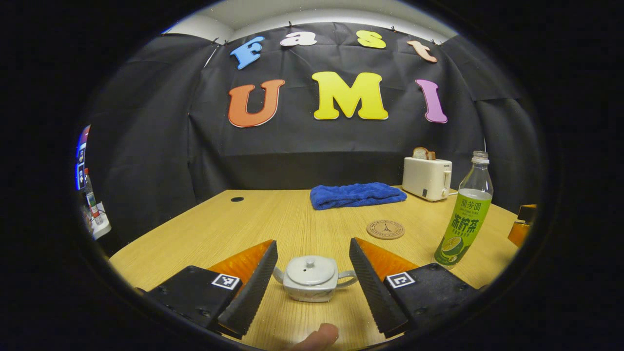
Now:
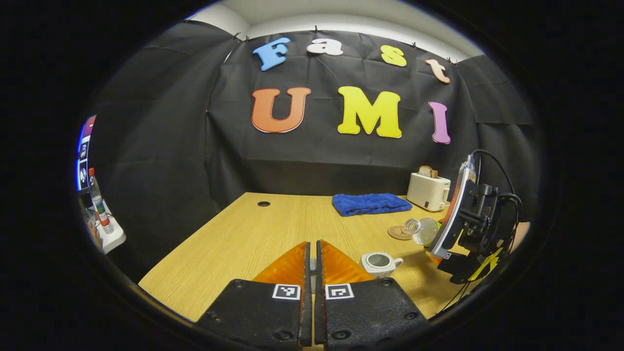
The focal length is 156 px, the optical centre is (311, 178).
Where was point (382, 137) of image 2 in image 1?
[366, 120]
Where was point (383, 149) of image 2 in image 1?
[368, 133]
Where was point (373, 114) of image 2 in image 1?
[352, 97]
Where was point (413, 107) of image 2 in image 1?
[399, 87]
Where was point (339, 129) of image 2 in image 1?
[316, 116]
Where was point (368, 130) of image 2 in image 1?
[349, 114]
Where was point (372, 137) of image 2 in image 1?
[353, 120]
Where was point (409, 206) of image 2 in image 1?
[402, 196]
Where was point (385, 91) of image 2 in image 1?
[364, 73]
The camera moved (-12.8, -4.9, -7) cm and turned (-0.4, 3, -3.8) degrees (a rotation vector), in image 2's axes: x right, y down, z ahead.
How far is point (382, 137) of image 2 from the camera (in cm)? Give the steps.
Same point in image 1: (366, 120)
Lens distortion: too large to triangulate
Estimated depth ≈ 70.4 cm
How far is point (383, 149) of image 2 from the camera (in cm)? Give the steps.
Same point in image 1: (368, 133)
Lens distortion: too large to triangulate
Estimated depth ≈ 71.3 cm
